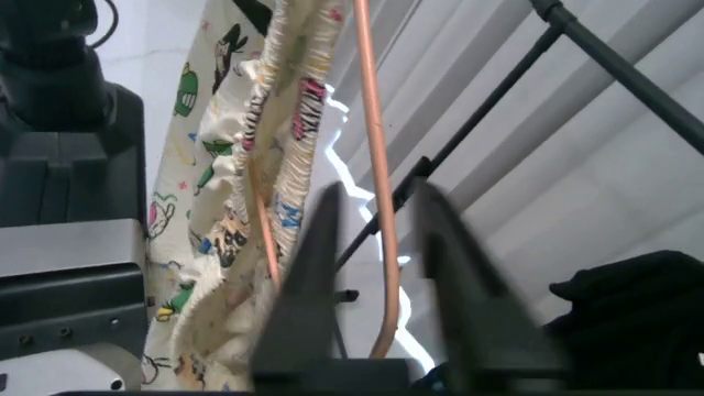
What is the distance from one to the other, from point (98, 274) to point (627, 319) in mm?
701

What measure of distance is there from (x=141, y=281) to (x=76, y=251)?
0.202 feet

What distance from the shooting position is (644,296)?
1.818 feet

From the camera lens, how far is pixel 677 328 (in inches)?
18.40

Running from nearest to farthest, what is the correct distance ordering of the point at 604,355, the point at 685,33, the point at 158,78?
1. the point at 604,355
2. the point at 685,33
3. the point at 158,78

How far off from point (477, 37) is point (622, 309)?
3.003 feet

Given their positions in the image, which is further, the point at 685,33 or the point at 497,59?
the point at 497,59

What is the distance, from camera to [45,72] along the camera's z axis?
34.4cm

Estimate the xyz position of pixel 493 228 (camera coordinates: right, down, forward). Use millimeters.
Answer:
(442, 94, 1103)

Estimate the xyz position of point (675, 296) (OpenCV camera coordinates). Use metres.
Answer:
(0.470, 0.143, 0.509)

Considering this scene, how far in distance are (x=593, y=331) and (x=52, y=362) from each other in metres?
0.706

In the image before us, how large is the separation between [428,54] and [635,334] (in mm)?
1079

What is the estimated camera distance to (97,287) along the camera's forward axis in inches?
12.60

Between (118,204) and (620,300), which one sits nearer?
(118,204)

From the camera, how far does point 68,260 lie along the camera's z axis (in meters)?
0.315

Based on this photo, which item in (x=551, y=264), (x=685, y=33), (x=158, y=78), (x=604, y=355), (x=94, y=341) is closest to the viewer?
(x=94, y=341)

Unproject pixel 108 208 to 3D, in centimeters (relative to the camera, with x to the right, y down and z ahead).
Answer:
(-24.7, 1.1, 35.9)

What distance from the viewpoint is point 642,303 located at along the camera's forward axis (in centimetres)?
54.5

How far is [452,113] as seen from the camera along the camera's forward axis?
1.228 meters

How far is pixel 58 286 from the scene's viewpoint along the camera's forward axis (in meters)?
0.306

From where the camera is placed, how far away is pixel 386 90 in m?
1.528

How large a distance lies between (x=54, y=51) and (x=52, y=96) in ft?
0.162
